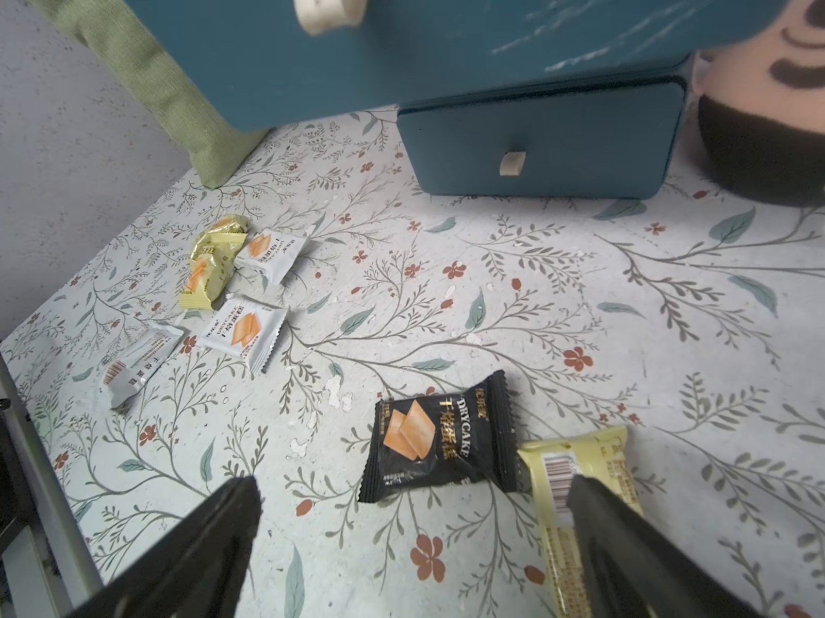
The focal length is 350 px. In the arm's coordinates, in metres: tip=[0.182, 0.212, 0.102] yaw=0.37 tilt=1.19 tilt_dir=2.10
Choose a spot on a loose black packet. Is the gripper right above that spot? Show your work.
Loose black packet: at (436, 439)
Where the gripper would land: (487, 548)
Offset right in the image: about -0.017 m
Offset up in the image: about 0.043 m
Image right, in the arm's axes = (cos(yaw), sin(yaw)) = (cos(0.37), sin(0.37)) = (0.932, 0.362)
Image up, in the arm's axes = (-sin(yaw), cos(yaw)) = (-0.362, 0.932)
Move = offset right * image right + offset up * image up = -0.017 * (0.932, 0.362) + 0.043 * (-0.362, 0.932) = (-0.031, 0.034) m
Target = tip + move = (0.182, 0.212) + (-0.031, 0.034) = (0.151, 0.246) m
Distance to move = sqrt((-0.031)^2 + 0.034^2) = 0.046 m
Lined up (within 0.02 m)? 0.046 >= 0.02, so no
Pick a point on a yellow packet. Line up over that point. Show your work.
Yellow packet: at (603, 455)
Where the gripper would land: (487, 548)
Offset right in the image: about 0.058 m
Offset up in the image: about 0.029 m
Image right, in the arm's axes = (cos(yaw), sin(yaw)) = (cos(0.37), sin(0.37)) = (0.932, 0.362)
Image up, in the arm's axes = (-sin(yaw), cos(yaw)) = (-0.362, 0.932)
Move = offset right * image right + offset up * image up = 0.058 * (0.932, 0.362) + 0.029 * (-0.362, 0.932) = (0.044, 0.048) m
Target = tip + move = (0.182, 0.212) + (0.044, 0.048) = (0.226, 0.260) m
Distance to move = sqrt(0.044^2 + 0.048^2) = 0.065 m
Lined up before the move (within 0.02 m)? 0.065 >= 0.02, so no
